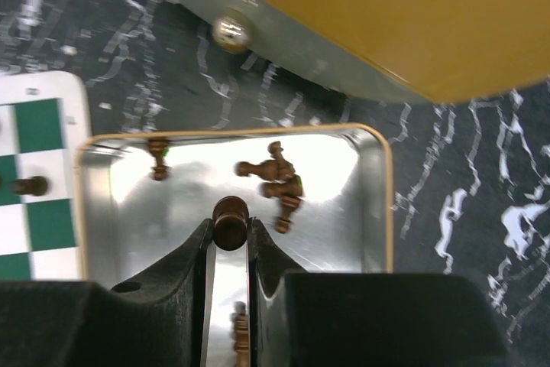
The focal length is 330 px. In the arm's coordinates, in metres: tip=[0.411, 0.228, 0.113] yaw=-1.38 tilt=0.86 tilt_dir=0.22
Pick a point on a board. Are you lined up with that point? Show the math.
Board: pixel (1, 235)
Spot straight below the gripper: (230, 226)
Offset right in the image ≈ -0.180 m
Offset up in the image ≈ -0.019 m
Image right, in the arm's axes = (cos(yaw), sin(yaw)) = (cos(-1.38), sin(-1.38)) = (0.190, -0.982)
Image up, in the arm's axes = (-sin(yaw), cos(yaw)) = (0.982, 0.190)
Move = offset right × image right + offset up × image up = -0.180 × (0.190, -0.982) + (-0.019) × (0.982, 0.190) = (-0.053, 0.173) m
Target = tip + move = (0.411, 0.228) + (-0.053, 0.173) = (0.358, 0.401) m
Length of the move = √((-0.053)² + 0.173²) = 0.181 m
Lined up (within 0.02 m)? 0.181 ≥ 0.02, so no
